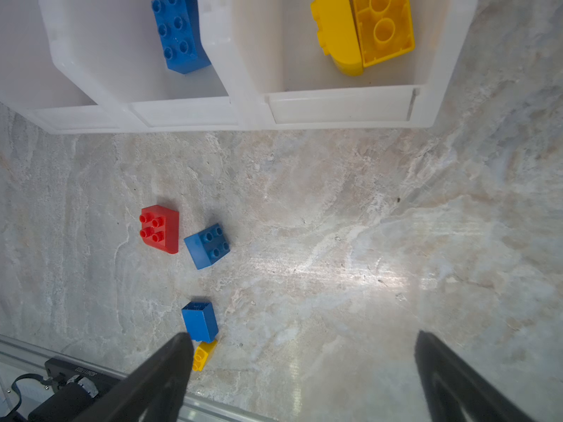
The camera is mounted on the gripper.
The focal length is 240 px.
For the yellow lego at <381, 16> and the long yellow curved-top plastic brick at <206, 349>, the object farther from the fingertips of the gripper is the long yellow curved-top plastic brick.
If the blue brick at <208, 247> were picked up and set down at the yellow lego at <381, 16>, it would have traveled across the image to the right.
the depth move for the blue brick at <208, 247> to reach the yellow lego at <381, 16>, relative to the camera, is closer
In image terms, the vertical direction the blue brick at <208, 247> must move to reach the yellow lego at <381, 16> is up.
